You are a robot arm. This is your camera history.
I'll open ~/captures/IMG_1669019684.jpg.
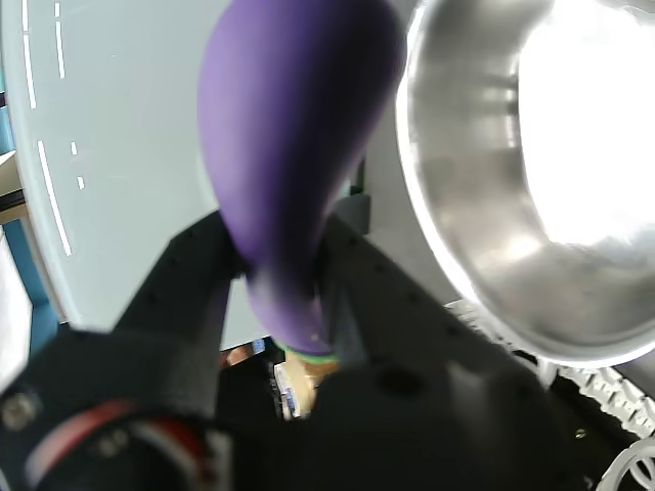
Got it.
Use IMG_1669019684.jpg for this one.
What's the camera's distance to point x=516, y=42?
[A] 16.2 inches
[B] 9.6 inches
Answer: [B]
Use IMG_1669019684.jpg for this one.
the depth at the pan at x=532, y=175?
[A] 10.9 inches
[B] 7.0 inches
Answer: [A]
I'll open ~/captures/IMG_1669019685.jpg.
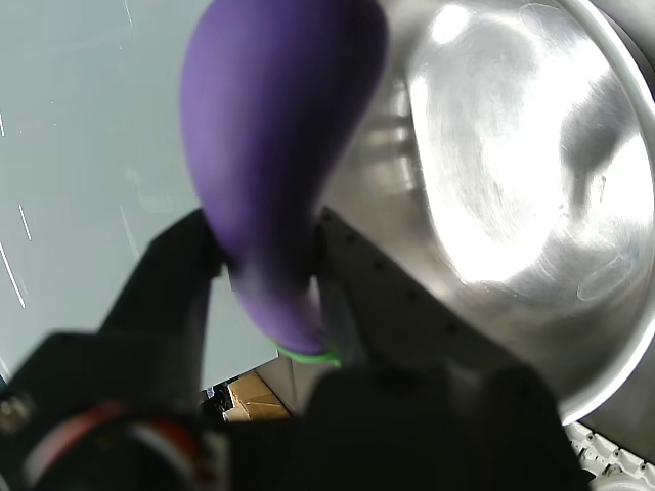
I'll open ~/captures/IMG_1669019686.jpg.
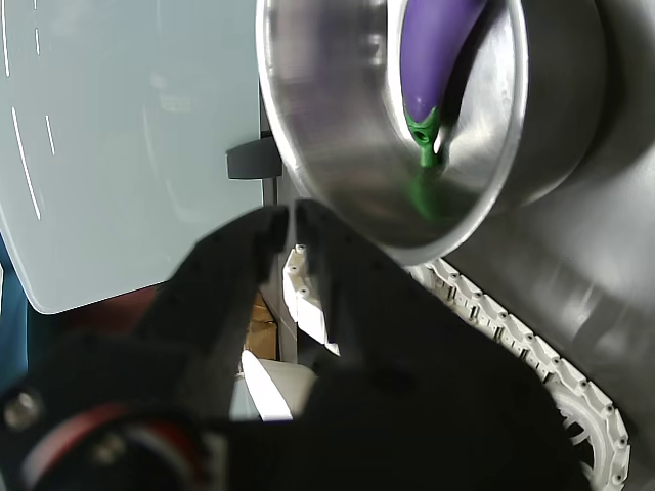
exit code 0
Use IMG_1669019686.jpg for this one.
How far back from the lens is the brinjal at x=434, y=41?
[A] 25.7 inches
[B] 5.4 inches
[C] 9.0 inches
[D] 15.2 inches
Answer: [C]
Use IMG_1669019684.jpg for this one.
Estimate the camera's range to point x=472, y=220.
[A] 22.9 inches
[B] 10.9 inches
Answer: [B]
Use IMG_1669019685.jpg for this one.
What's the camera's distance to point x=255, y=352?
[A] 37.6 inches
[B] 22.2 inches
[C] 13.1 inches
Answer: [B]
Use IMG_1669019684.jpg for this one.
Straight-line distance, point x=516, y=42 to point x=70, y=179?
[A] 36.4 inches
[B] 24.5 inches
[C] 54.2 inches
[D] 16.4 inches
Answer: [D]
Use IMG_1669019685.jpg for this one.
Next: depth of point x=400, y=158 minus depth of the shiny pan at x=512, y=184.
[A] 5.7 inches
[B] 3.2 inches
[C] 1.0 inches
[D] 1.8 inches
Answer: [D]
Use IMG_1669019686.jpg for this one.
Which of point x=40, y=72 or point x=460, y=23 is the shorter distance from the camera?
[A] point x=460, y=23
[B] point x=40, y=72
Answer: [A]
